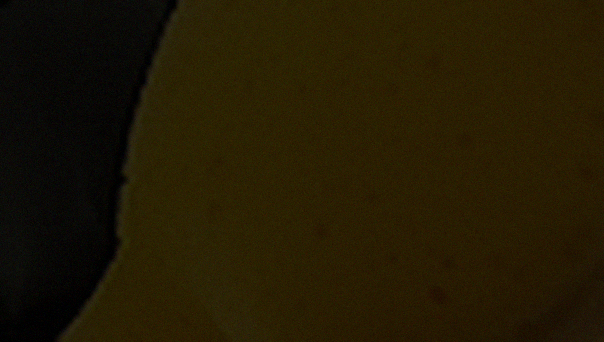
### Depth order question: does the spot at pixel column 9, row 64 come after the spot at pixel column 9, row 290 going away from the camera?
No

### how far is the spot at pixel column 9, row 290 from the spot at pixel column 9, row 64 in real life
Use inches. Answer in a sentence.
They're about 8.1 inches apart.

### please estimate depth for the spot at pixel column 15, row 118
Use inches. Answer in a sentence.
The depth is 15.6 inches.

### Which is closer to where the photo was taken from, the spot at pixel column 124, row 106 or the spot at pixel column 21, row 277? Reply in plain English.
The spot at pixel column 124, row 106, by the look of it.

